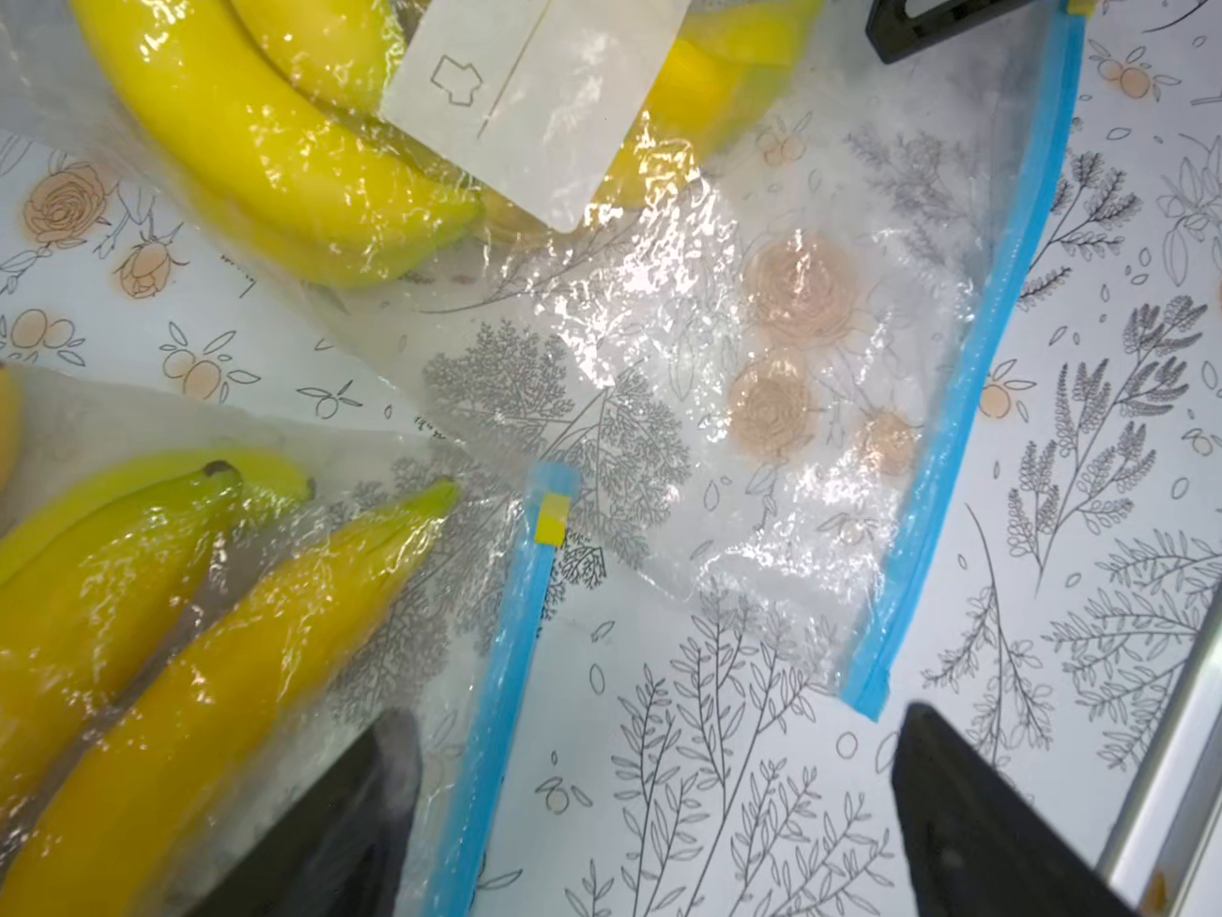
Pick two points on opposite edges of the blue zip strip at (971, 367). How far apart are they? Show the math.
Physical span ≈ 25.1 cm
Opposite edges: (862, 712), (1082, 17)
Span in pixels = √((1082 - 862)² + (712 - 17)²) = 729 px
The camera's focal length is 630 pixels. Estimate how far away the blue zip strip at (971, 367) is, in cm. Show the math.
Distance = focal length × physical span / span in pixels = 630 × 25.1 / 729 = 21.7 cm
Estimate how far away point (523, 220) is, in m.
0.181
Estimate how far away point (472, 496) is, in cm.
19.6
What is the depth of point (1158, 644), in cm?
18.9
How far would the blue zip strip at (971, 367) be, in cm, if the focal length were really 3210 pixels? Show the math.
Distance = focal length × physical span / span in pixels = 3210 × 25.1 / 729 = 110.5 cm
